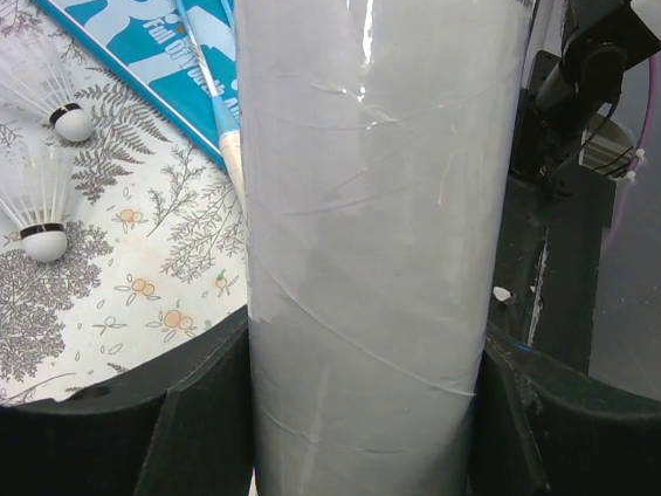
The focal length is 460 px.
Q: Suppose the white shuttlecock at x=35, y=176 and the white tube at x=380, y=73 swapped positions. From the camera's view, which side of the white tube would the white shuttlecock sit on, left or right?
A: Right
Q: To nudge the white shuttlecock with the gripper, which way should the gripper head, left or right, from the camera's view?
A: Left
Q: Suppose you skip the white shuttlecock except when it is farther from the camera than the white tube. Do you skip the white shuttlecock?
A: No
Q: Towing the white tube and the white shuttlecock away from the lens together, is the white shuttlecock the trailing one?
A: No
